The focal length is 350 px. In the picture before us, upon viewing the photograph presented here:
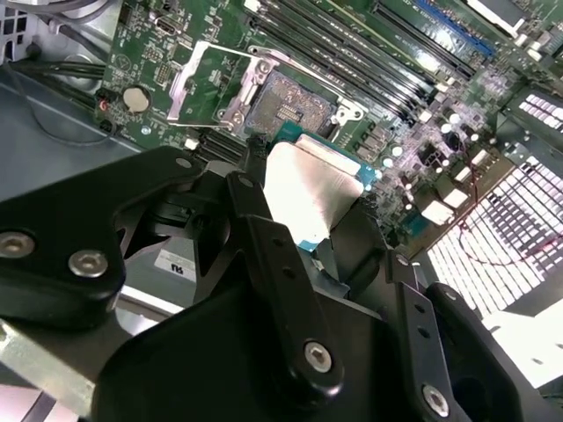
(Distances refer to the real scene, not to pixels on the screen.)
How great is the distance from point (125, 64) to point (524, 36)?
266mm

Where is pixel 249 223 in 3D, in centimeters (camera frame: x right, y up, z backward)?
(-0.8, -0.4, -8.7)

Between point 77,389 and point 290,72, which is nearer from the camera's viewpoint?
point 77,389

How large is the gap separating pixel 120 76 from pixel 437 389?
294mm

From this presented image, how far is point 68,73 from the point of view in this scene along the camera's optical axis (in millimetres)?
281

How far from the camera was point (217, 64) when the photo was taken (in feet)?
0.870

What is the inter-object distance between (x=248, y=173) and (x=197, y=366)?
0.241ft

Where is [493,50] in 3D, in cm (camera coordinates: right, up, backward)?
(14.1, 10.4, -22.7)

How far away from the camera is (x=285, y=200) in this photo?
0.150 meters

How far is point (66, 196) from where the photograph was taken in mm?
71

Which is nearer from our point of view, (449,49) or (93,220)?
(93,220)

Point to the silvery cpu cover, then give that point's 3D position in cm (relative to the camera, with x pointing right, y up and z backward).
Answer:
[204, 82], at (-5.9, 10.0, -27.3)

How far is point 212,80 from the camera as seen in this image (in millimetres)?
272

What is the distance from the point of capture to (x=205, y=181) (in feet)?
0.359

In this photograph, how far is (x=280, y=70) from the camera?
262mm

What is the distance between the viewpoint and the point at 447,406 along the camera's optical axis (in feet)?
0.214

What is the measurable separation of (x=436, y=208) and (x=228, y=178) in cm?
23.8

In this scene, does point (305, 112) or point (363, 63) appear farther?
point (305, 112)
